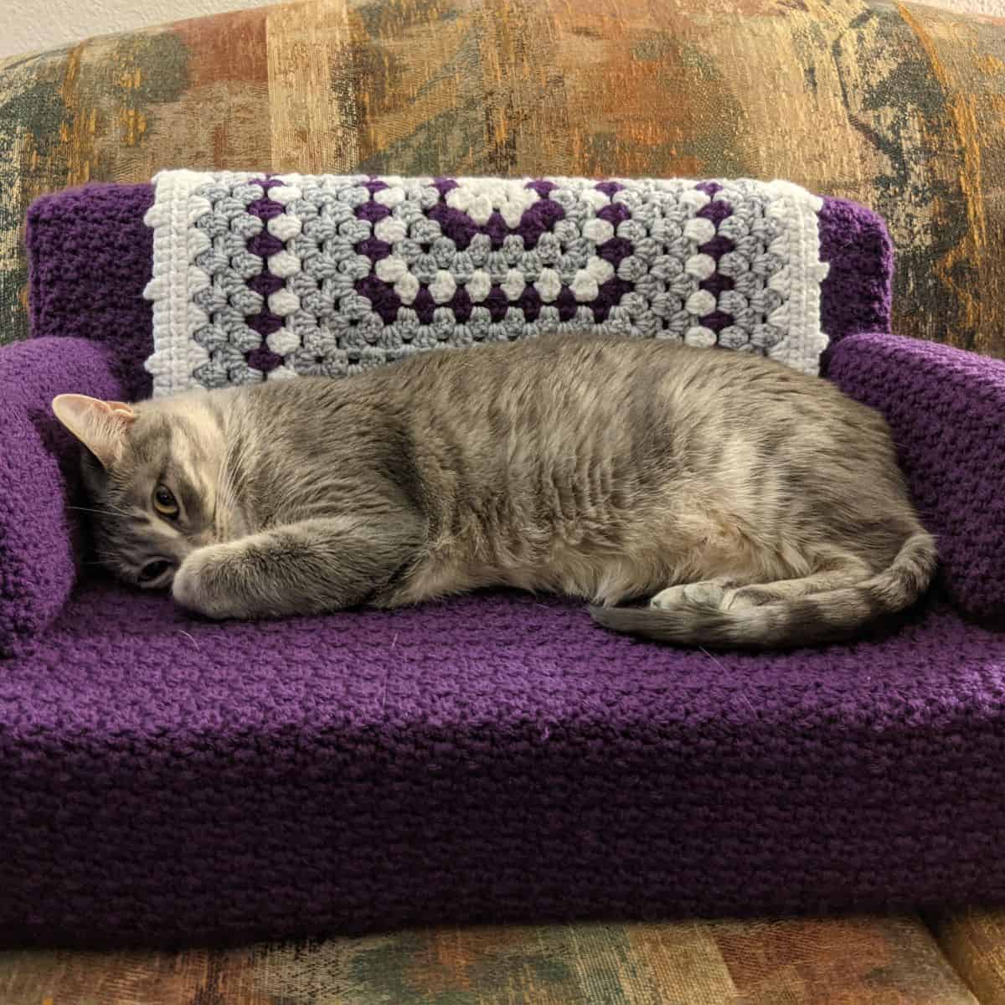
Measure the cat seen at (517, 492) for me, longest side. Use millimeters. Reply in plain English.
My estimate is 470 mm.
